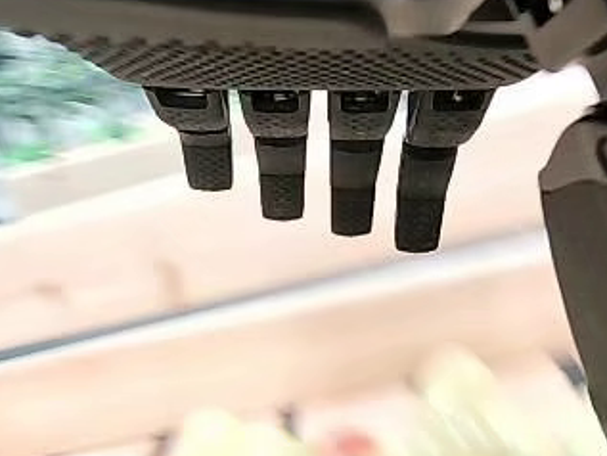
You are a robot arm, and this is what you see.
What's the depth of the point at column 604, row 6 in this frame?
(1) 2.1 inches
(2) 1.3 inches
1

What's the depth of the point at column 215, row 286 in this frame?
(1) 2.7 inches
(2) 24.6 inches
(3) 5.7 inches
(4) 11.9 inches
4

What's the depth of the point at column 171, row 31 in this frame?
(1) 3.7 inches
(2) 2.5 inches
2

What's the depth of the point at column 416, row 269 in this frame?
(1) 11.1 inches
(2) 19.3 inches
(3) 6.4 inches
1

What's the depth of the point at column 0, row 232 in this frame?
(1) 12.3 inches
(2) 21.5 inches
(3) 7.1 inches
1

What's the depth of the point at column 313, row 376 in this frame?
(1) 11.9 inches
(2) 24.7 inches
1

From this vantage point, how far off is the point at column 270, row 336?
(1) 11.9 inches
(2) 19.2 inches
1

How long would a straight line from the point at column 270, row 336 to the point at column 604, row 6 be?
(1) 44.4 inches
(2) 16.9 inches
(3) 10.4 inches
(4) 27.4 inches
3

